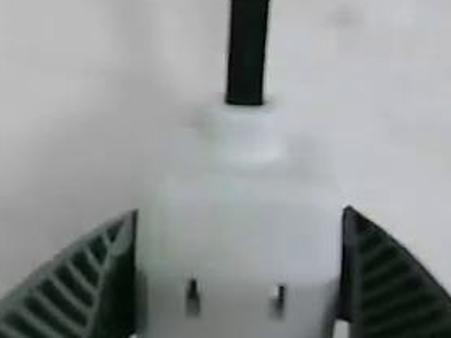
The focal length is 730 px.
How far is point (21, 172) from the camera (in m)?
0.132
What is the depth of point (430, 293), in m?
0.102
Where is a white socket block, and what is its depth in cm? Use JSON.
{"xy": [238, 230], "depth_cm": 10.5}
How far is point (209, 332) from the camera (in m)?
0.109
